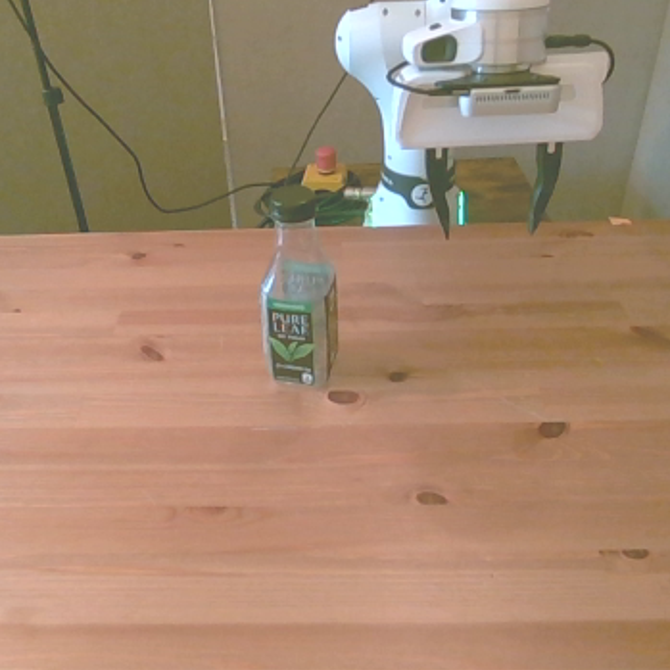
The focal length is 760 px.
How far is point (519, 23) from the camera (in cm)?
64.4
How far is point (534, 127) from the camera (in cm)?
70.8
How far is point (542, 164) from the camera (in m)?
0.731
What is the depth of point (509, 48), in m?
0.653
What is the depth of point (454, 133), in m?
0.713
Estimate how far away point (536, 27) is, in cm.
65.1
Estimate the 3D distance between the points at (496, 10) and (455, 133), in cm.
11.7
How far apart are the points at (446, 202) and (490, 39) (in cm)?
16.5
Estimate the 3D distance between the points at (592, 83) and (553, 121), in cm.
4.6
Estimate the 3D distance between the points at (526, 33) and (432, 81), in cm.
8.9
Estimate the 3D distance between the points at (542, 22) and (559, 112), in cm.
8.8
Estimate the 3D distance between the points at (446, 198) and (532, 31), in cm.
17.5
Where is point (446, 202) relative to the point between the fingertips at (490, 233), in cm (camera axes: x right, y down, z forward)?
-5.0, -2.9, -2.4
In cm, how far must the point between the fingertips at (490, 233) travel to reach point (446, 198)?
6.5
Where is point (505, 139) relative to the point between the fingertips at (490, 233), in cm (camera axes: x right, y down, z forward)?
0.0, -8.5, -6.1
